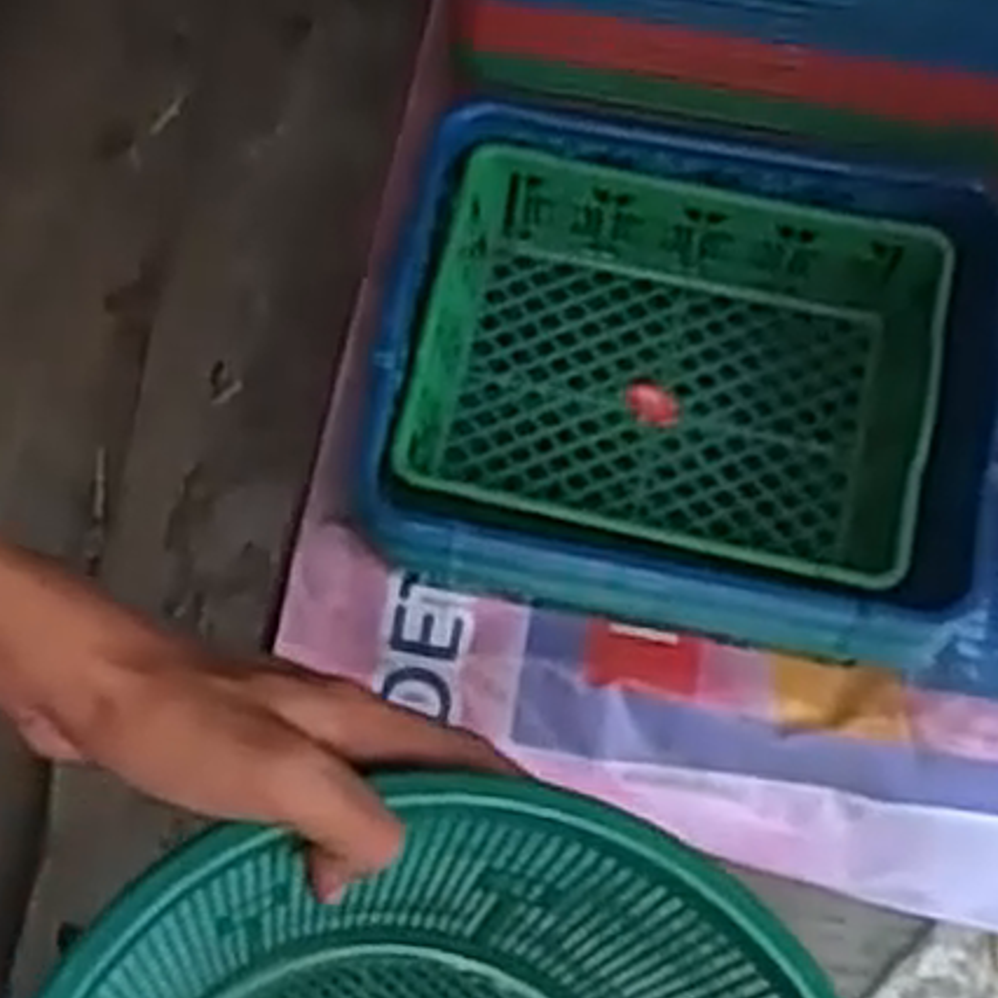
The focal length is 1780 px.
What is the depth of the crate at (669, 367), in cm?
102.2
